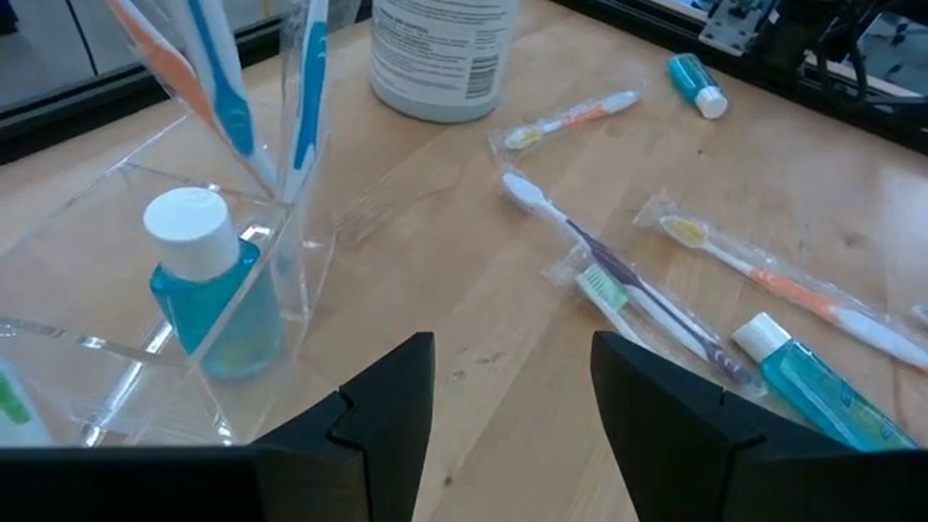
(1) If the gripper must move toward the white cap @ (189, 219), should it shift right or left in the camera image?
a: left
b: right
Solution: a
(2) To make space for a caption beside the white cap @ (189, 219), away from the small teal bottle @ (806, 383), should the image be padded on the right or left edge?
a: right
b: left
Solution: b
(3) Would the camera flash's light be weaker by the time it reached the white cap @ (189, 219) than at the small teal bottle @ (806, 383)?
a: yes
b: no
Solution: b
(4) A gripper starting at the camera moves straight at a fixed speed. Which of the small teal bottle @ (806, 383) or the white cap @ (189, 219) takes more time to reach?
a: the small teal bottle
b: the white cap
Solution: a
